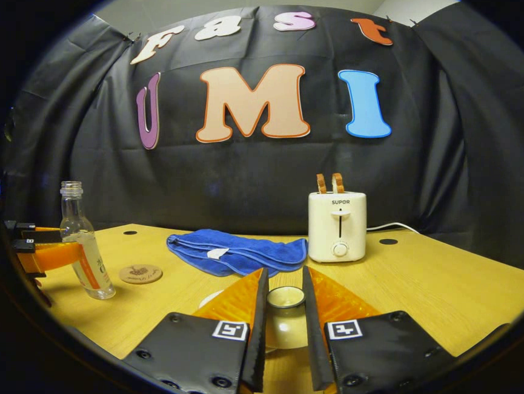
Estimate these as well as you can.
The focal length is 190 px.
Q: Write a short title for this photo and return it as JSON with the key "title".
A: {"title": "Gripper at a Table with a Toaster and Bottle"}
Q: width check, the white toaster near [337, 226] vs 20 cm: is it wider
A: no
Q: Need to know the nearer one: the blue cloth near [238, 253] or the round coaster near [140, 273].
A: round coaster
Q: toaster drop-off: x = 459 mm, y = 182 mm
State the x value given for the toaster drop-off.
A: 459 mm
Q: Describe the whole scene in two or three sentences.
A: A gripper with black and orange fingers reaches over a wooden table toward a small cup. A white toaster, a folded blue cloth, a round coaster and a clear glass bottle held by another gripper are also in view. Behind them, large colourful letters hang on a black fabric backdrop.
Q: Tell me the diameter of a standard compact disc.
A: A standard compact disc is 120 millimetres in diameter.
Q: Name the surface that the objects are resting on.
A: A light wooden table
